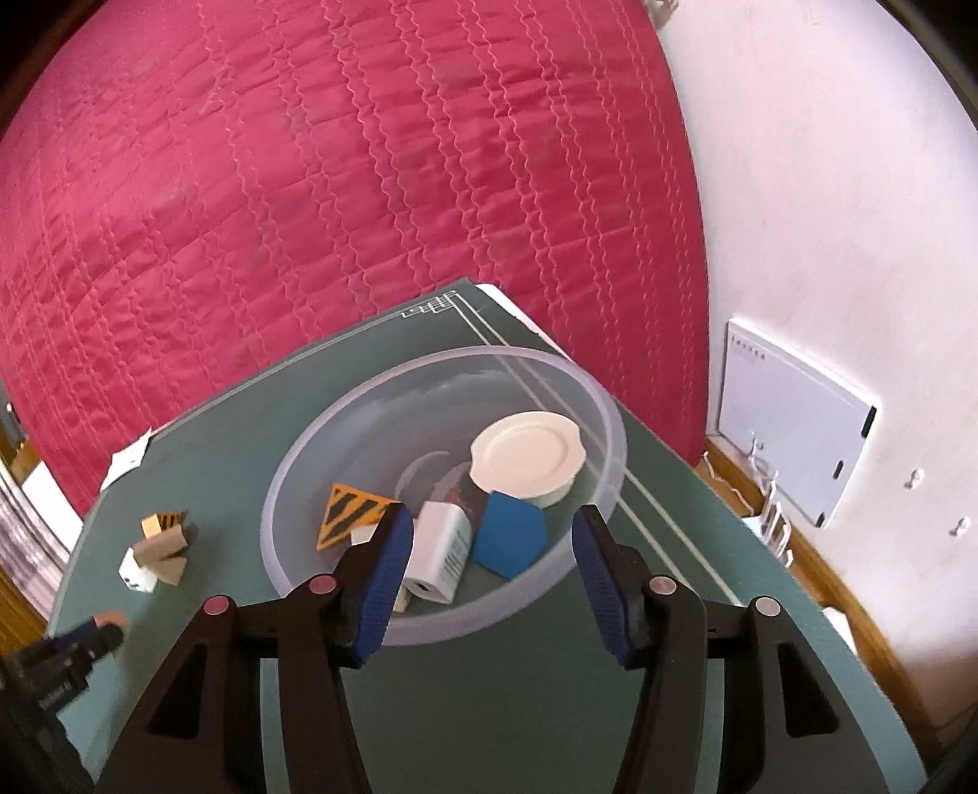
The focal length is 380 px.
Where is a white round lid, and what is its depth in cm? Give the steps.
Pixel: (527, 456)
Edge pixels: (472, 455), (585, 455)
Apparent size = 585 − 472 = 113 px
Actual size ≈ 6.4 cm
Depth = focal length × actual size / apparent size = 380 × 6.4 / 113 = 21.5 cm
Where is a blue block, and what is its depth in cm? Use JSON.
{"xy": [511, 541], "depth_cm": 17.0}
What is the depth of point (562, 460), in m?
0.199
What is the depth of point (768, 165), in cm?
41.5
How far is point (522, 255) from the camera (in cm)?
58.0
